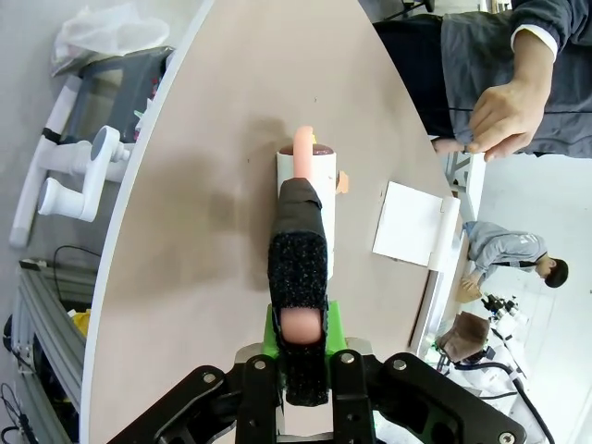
Along the viewing direction, how far away is the surface at (535,163)? Tell me briefly. -> Looks like 307.6 cm.
What is the depth value of the surface at (486,25)? Tell me briefly. -> It's about 50.7 cm away.
From this vantage point, how far off is the surface at (488,78)? Tell me briefly. -> 54.9 cm.
Along the optical axis, what's the offset from the surface at (110,311) to the surface at (288,431)? Tell me briefly. -> Close to 20.9 cm.
How far into the scene is the surface at (356,240), counting from the camera? Tell me briefly. -> Roughly 40.8 cm from the viewpoint.
